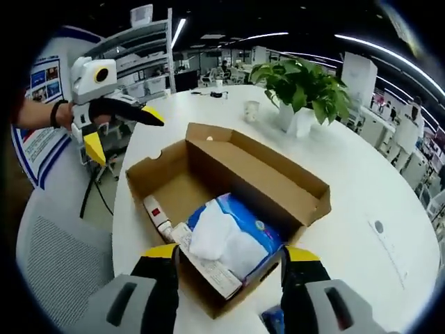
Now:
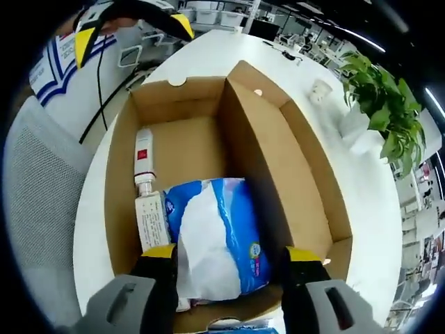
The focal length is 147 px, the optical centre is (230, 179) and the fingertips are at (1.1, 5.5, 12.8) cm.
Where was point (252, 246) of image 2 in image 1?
[256, 223]
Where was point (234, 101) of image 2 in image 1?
[199, 151]
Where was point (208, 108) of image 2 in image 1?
[183, 165]
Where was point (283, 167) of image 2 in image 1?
[253, 174]
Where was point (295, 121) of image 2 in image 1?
[244, 144]
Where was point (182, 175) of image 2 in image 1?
[189, 210]
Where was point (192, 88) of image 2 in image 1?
[168, 155]
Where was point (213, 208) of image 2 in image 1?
[219, 211]
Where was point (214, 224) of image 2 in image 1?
[224, 220]
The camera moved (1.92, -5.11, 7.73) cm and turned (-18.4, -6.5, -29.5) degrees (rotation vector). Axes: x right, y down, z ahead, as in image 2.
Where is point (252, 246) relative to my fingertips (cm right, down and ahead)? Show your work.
Match in image 1: (256, 223)
Lens distortion: small
With the camera's turn undone = (256, 223) rotated by (18.4, 6.5, 29.5) degrees = (258, 188)
Disparity in y = 188 - 246 = -58 px
Pixels from centre = 188 - 179 = 9 px
Depth = (focal length · move down - pixels from centre · move ahead) / disparity = (147 · (-5.11) - 9 · 7.73) / (-58) = (-751.17 - 69.57) / (-58) = -820.74 / (-58) = 14.2 cm
Right of the camera ≈ 2.3 cm
Down from the camera ≈ 7.0 cm
Offset = (right, down, depth) - fingertips = (2.3, 7.0, 14.2) - (1.1, 5.5, 12.8) = (1.2, 1.5, 1.4) cm
Between the fingers? maybe
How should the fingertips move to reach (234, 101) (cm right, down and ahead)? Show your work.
Match in image 1: (199, 151)
Lens distortion: too large to triangulate
Estimated depth ≈ 18.0 cm
Right of the camera ≈ 0.6 cm
Down from the camera ≈ -10.7 cm
Offset = (right, down, depth) - fingertips = (0.6, -10.7, 18.0) - (1.1, 5.5, 12.8) = (-0.5, -16.2, 5.2) cm
Between the fingers? no
